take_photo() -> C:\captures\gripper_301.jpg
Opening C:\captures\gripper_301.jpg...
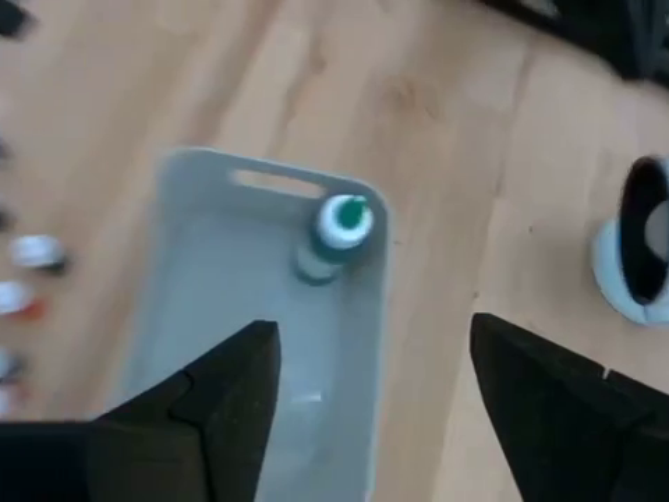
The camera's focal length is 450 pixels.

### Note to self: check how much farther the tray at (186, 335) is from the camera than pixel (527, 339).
8.5 in.

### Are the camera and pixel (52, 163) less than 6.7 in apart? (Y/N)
N.

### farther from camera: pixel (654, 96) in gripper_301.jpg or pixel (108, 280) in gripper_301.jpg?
Pixel (654, 96) in gripper_301.jpg.

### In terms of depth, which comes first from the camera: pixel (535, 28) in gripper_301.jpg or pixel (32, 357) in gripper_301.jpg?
Pixel (32, 357) in gripper_301.jpg.

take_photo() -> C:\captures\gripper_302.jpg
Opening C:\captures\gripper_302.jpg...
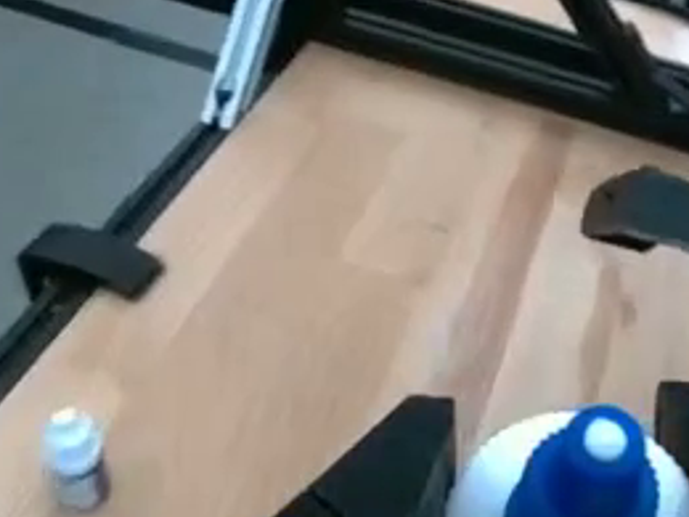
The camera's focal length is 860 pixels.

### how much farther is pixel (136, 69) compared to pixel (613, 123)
56.2 in.

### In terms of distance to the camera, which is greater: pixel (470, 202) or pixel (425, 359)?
Pixel (470, 202).

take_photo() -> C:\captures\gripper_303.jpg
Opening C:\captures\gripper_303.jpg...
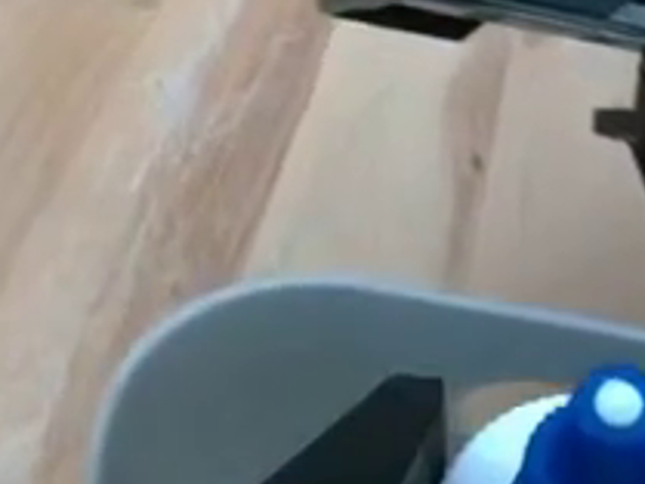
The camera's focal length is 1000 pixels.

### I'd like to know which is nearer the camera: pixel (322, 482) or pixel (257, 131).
Pixel (322, 482).

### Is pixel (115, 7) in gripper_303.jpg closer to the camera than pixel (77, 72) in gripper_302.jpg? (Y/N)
Y.

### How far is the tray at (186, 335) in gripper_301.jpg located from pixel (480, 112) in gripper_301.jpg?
12.8 in.

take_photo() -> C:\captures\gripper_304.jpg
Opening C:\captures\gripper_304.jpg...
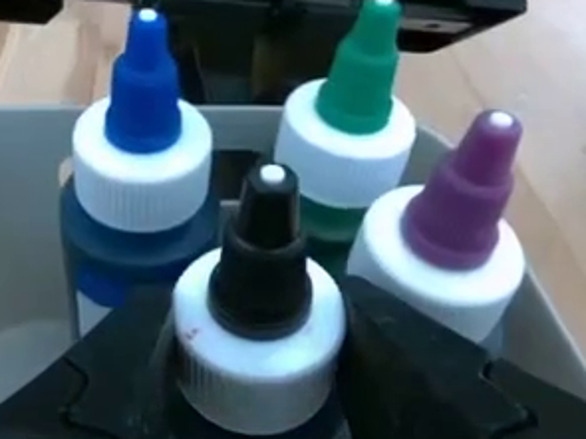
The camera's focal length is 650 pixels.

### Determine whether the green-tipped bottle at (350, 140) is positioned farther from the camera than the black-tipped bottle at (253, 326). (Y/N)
Y.

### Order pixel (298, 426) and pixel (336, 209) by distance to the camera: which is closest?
Pixel (298, 426).

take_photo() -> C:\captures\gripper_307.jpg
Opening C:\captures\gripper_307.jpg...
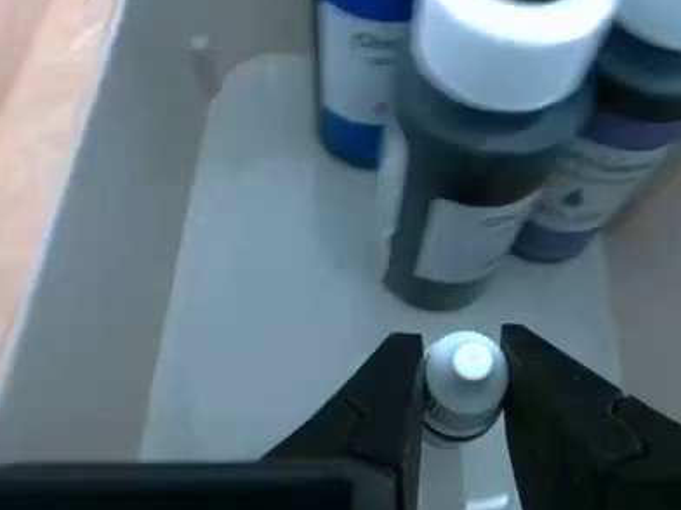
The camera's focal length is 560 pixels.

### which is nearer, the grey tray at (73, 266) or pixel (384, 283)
The grey tray at (73, 266).

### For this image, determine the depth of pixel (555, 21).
2.9 in.

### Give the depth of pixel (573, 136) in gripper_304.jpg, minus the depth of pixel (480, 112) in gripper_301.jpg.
-4.2 in.

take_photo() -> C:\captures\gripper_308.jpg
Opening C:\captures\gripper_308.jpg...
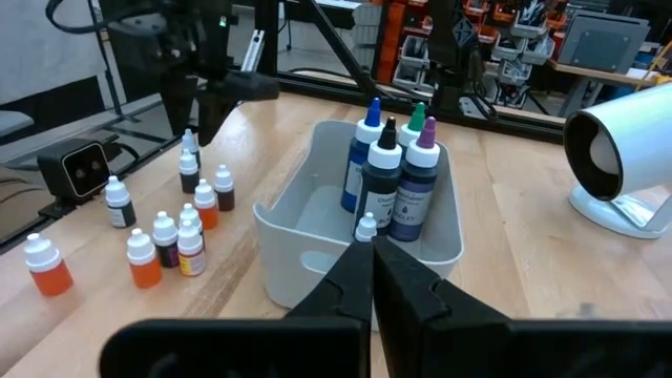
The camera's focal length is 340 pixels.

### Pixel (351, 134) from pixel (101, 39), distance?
96.8 in.

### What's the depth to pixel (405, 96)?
27.4 in.

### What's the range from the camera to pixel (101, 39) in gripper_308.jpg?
83.0 in.

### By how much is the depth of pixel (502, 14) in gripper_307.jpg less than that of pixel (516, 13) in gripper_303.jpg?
2.2 in.

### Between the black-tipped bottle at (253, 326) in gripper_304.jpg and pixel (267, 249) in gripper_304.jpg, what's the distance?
0.5 in.

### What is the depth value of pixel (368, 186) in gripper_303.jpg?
9.3 in.

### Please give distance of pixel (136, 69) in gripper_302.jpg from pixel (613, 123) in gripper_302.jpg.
62.4 in.

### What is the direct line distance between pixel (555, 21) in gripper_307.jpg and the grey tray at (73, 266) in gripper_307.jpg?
3.7 in.

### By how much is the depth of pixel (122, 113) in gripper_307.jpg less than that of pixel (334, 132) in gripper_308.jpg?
9.1 in.

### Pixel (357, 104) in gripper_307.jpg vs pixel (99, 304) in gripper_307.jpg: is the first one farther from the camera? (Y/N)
Y.

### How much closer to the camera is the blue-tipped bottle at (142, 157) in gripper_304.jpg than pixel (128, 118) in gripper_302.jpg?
67.6 in.

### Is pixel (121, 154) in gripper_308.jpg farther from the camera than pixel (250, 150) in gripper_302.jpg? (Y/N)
N.

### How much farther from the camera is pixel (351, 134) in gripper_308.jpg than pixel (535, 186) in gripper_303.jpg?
4.8 in.

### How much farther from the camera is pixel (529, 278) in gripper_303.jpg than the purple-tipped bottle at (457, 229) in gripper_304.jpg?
4.6 in.

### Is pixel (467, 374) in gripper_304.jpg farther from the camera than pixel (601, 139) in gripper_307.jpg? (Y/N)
N.

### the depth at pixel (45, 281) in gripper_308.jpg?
9.2 in.

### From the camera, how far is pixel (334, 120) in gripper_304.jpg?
5.0 in.

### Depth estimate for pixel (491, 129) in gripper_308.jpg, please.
24.7 in.

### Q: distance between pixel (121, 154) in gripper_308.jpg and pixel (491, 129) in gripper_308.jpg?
23.1 in.

